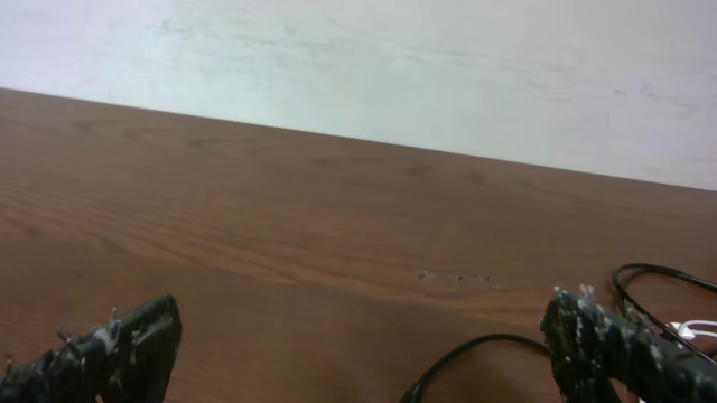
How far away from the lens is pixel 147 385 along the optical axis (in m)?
0.081

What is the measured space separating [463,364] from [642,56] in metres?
0.497

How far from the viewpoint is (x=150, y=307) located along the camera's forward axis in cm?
8.2

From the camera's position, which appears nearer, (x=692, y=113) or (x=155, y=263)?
(x=155, y=263)

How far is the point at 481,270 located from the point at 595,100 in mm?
352

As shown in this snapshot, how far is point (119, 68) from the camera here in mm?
621

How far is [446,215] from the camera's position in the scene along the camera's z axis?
17.35 inches

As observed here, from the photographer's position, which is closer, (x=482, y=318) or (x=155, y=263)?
(x=482, y=318)

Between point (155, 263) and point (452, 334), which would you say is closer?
point (452, 334)

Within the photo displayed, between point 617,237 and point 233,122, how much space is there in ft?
1.925

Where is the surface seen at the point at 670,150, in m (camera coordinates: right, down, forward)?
(0.476, -0.075, 0.543)

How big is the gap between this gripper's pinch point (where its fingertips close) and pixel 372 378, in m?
0.187

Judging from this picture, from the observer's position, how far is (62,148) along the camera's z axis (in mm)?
501

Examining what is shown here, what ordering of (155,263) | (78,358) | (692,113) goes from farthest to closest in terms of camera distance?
(692,113) → (155,263) → (78,358)

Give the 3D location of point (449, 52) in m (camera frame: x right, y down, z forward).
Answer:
(0.136, -0.214, 0.523)

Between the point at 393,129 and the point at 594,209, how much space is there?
307 mm

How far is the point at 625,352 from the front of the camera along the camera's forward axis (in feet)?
0.226

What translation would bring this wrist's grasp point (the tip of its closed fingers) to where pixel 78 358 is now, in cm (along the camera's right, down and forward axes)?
(-4.7, -0.8, -3.4)

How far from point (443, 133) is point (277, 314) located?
1.328ft

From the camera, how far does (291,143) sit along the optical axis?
0.575 meters

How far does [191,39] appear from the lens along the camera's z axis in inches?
22.64

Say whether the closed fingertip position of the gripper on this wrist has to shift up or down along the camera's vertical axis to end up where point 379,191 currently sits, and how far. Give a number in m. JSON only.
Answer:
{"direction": "up", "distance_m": 0.045}

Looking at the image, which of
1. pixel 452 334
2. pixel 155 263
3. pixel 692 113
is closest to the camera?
pixel 452 334

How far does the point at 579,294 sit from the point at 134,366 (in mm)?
379

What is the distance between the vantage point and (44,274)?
0.310 metres

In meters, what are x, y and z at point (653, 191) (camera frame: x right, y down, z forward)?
(0.448, -0.012, 0.541)

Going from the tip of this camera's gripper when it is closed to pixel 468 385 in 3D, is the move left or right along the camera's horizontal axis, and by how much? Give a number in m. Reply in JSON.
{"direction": "right", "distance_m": 0.082}
